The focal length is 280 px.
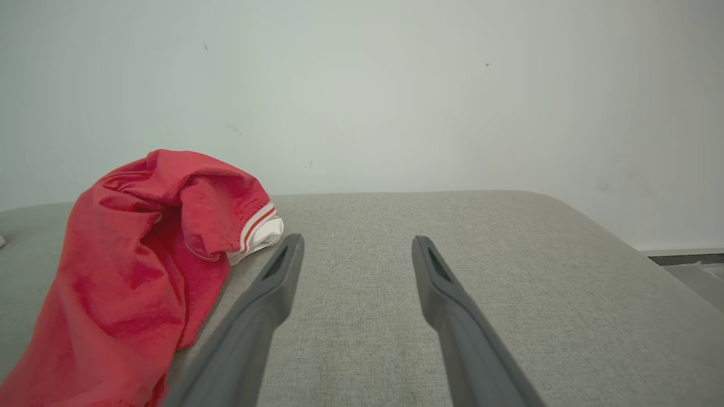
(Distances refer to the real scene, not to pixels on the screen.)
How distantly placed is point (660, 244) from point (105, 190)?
121.1 cm

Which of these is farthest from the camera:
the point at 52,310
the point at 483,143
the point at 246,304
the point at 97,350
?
the point at 483,143

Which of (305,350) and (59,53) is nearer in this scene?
(305,350)

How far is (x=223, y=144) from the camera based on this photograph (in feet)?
2.012

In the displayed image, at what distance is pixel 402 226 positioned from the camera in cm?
33.7

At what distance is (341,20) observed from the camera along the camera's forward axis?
0.512 m

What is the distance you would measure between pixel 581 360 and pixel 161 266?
0.998 ft

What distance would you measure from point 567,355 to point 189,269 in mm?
299

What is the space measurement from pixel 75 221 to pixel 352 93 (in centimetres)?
48.1

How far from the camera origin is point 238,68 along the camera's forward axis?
545 millimetres

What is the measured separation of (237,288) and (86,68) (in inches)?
25.28

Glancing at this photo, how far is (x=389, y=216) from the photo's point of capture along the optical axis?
36.4 centimetres

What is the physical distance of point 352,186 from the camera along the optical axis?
2.159 ft

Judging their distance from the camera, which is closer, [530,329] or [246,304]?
[246,304]

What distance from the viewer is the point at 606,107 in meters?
0.588

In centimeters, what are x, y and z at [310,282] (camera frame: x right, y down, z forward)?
(-4.3, 7.2, 24.9)

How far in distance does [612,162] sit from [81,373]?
93.1 cm

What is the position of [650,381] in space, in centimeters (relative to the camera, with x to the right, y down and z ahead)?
(19.7, 12.1, 17.2)

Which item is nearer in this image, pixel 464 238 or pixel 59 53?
pixel 464 238

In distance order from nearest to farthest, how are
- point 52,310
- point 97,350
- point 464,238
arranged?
point 97,350, point 52,310, point 464,238

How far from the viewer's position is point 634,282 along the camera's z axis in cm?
25.7

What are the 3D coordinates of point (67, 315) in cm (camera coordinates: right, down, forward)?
(-18.2, 7.1, 16.6)

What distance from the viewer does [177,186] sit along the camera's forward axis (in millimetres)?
222
